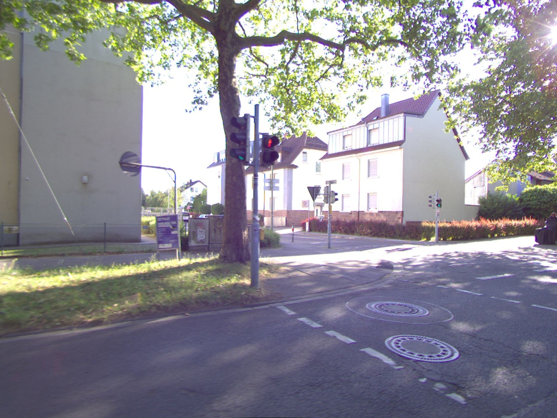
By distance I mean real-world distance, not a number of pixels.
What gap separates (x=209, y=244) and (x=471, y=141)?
23310 mm

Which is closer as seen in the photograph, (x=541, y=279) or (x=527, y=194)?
(x=541, y=279)

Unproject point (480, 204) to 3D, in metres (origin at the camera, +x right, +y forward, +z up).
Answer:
(21.22, 36.43, 0.44)

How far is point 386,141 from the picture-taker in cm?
3022

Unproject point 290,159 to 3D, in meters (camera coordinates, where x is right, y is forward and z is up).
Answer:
(1.53, 42.81, 5.98)

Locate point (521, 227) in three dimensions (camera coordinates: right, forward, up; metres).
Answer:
(19.69, 28.17, -1.43)

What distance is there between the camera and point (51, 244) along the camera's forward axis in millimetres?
13842

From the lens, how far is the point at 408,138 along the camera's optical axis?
2970cm

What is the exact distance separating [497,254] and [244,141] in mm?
12914

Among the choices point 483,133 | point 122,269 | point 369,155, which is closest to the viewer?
point 122,269

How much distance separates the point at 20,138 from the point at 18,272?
965cm

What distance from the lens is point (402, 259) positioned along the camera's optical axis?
41.0 ft

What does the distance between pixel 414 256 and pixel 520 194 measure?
30774 mm

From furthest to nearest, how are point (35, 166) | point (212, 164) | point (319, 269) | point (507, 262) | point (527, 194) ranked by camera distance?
point (212, 164) > point (527, 194) > point (35, 166) > point (507, 262) > point (319, 269)

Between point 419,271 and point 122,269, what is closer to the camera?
point 122,269

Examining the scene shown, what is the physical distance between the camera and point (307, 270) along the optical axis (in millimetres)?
8585

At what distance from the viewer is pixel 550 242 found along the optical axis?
20.7m

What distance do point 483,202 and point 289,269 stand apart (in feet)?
118

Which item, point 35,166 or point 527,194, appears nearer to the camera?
point 35,166

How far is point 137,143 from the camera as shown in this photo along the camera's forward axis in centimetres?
1651

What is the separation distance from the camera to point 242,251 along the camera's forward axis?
8519mm

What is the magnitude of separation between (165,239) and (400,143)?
24788 mm

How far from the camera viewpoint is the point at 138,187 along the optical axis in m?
16.6
